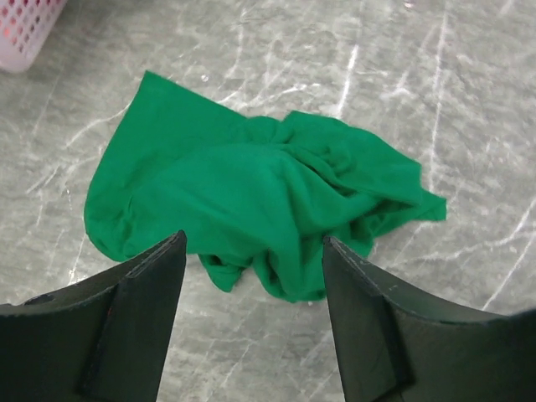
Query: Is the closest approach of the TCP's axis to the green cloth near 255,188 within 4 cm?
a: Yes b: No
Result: b
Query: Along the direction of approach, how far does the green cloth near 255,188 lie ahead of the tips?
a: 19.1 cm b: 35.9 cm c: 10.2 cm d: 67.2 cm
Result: c
